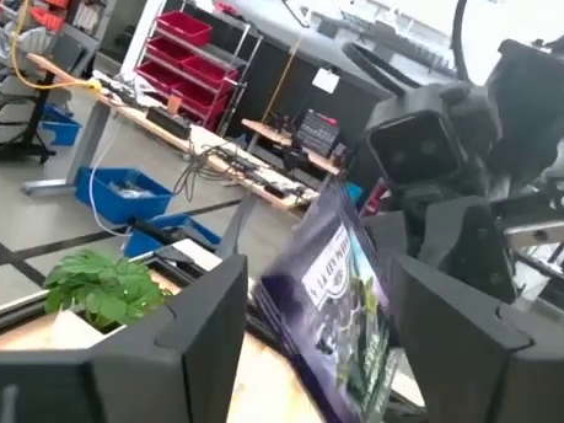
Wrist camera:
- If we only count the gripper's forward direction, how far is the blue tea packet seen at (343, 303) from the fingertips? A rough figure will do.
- 0.02 m
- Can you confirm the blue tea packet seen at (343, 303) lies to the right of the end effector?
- Yes
